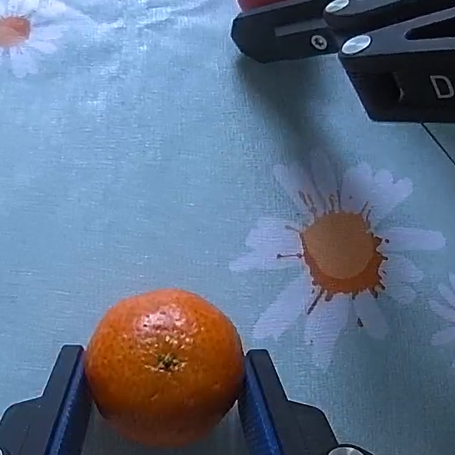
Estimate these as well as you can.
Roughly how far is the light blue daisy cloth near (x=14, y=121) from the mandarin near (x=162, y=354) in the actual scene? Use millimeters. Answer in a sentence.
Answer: Taking depth into account, the light blue daisy cloth near (x=14, y=121) and the mandarin near (x=162, y=354) are 91 mm apart.
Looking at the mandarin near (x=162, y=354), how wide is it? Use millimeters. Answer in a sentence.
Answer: The mandarin near (x=162, y=354) is roughly 34 mm across.
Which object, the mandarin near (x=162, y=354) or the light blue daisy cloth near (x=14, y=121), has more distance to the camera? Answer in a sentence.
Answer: Of the mandarin near (x=162, y=354) and the light blue daisy cloth near (x=14, y=121), the camera is farther from the light blue daisy cloth.
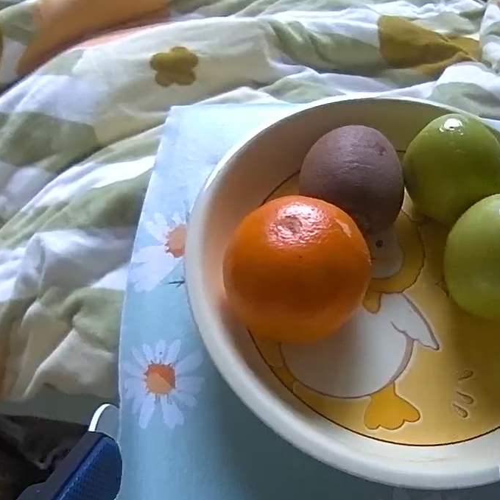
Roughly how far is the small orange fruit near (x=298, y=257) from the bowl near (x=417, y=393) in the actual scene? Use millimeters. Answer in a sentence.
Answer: Taking depth into account, the small orange fruit near (x=298, y=257) and the bowl near (x=417, y=393) are 77 mm apart.
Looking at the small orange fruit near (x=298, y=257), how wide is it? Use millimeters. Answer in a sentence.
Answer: The small orange fruit near (x=298, y=257) is roughly 54 mm across.
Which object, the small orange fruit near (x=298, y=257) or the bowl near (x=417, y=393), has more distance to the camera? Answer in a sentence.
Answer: Of the small orange fruit near (x=298, y=257) and the bowl near (x=417, y=393), the camera is farther from the bowl.
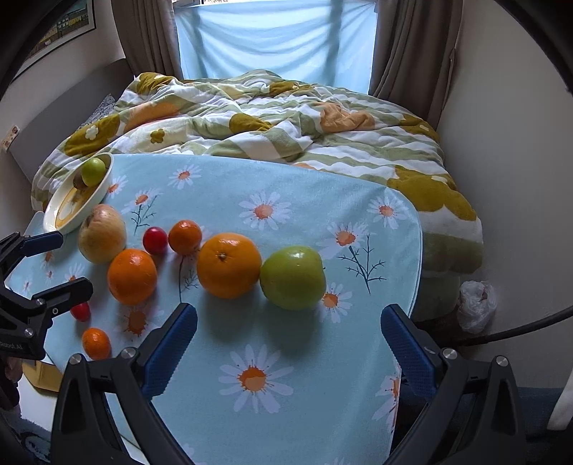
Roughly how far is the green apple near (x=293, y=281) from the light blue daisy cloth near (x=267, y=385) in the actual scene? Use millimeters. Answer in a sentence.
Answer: Taking depth into account, the green apple near (x=293, y=281) and the light blue daisy cloth near (x=267, y=385) are 94 mm apart.
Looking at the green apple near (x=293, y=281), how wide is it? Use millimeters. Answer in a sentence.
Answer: The green apple near (x=293, y=281) is roughly 51 mm across.
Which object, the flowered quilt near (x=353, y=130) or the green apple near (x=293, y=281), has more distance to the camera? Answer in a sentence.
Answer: Of the flowered quilt near (x=353, y=130) and the green apple near (x=293, y=281), the camera is farther from the flowered quilt.
